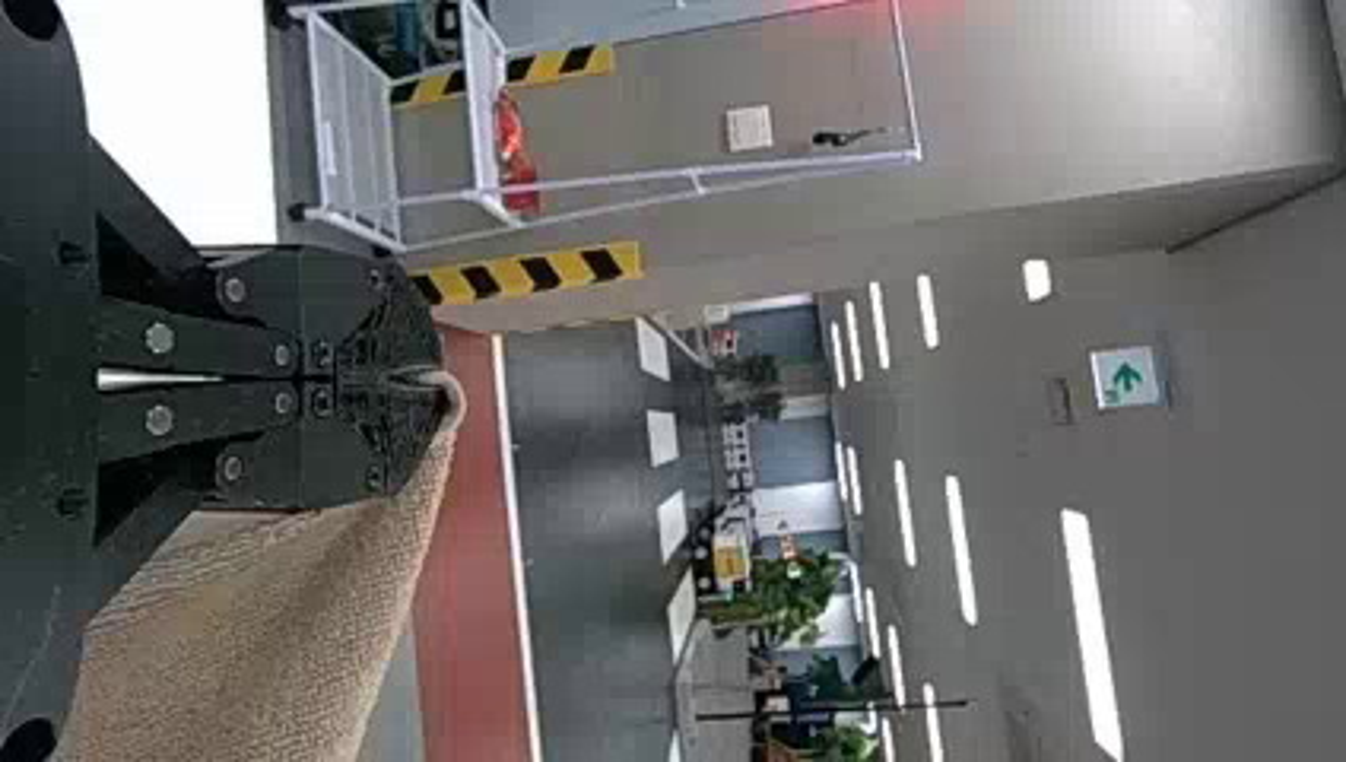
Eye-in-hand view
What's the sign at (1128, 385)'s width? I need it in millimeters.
approximately 224 millimeters
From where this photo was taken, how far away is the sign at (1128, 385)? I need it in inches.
approximately 104.6 inches
